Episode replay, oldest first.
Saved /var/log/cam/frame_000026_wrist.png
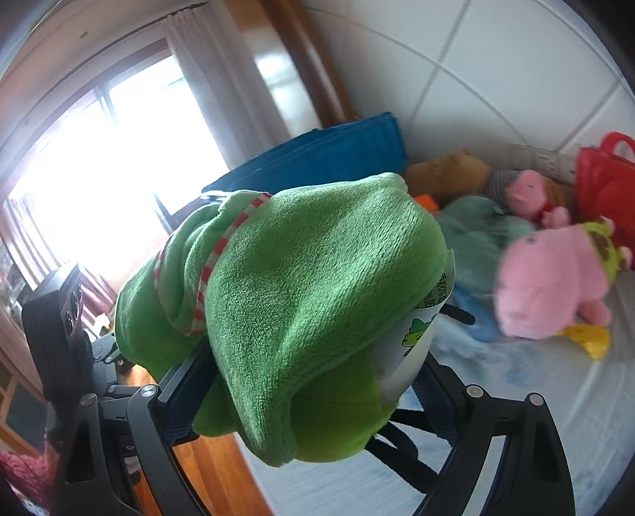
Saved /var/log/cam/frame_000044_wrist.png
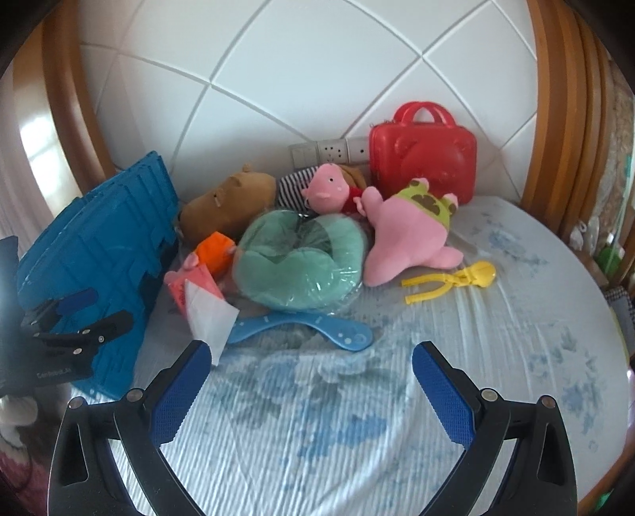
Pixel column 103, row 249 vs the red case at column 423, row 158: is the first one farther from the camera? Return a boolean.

False

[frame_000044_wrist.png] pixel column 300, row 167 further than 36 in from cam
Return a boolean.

False

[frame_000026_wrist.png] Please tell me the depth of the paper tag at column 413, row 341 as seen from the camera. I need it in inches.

2.8 in

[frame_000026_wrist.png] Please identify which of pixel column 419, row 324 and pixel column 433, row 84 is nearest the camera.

Pixel column 419, row 324

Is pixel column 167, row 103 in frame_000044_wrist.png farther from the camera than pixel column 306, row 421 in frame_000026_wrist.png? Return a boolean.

True

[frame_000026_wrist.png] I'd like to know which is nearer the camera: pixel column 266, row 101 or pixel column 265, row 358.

Pixel column 265, row 358

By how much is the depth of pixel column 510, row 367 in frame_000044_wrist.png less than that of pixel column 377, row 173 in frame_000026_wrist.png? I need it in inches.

14.0 in

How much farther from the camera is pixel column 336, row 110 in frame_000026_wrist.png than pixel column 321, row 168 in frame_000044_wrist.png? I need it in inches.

13.1 in

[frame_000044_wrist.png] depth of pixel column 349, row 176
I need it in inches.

22.5 in

